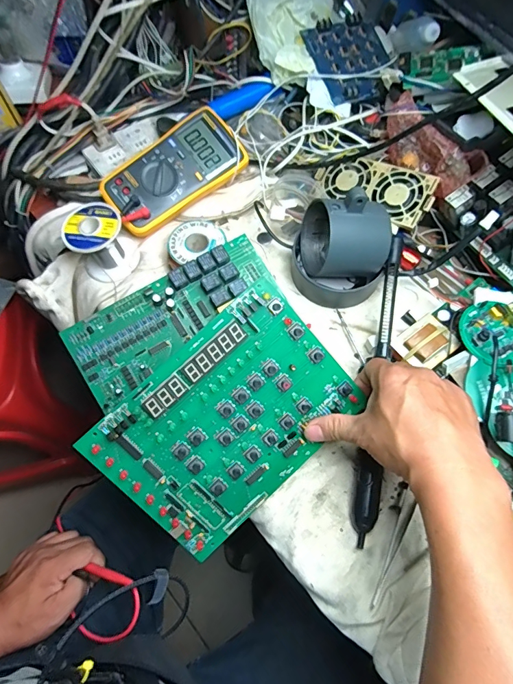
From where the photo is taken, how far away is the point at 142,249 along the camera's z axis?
50.3 cm

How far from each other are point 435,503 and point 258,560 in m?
0.724

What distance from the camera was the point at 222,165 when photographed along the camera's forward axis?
0.507 metres

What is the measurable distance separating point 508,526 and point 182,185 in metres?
0.462

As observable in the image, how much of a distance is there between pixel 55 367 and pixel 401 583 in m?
1.132

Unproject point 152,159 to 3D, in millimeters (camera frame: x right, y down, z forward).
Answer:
(-126, -221, 493)

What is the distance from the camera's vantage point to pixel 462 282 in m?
0.492

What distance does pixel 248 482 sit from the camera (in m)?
0.377

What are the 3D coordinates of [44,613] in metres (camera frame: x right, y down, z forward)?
(-0.213, 0.272, 0.409)

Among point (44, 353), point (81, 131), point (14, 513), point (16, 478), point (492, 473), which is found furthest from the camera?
point (44, 353)

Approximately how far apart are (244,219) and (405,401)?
32.4cm

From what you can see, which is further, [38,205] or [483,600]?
[38,205]

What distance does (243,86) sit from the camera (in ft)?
1.829

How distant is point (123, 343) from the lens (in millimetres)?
428

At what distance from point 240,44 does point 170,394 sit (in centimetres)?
53.0

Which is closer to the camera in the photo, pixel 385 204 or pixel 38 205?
pixel 385 204

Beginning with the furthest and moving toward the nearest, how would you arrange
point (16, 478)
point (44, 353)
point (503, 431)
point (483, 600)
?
point (44, 353), point (16, 478), point (503, 431), point (483, 600)

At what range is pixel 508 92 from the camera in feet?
1.270

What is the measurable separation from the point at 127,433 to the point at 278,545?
0.596ft

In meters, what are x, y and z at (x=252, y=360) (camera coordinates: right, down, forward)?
(-0.003, 0.016, 0.365)

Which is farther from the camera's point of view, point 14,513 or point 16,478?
point 14,513

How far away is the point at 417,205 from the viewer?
461 mm

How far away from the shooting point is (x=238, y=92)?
0.556 metres
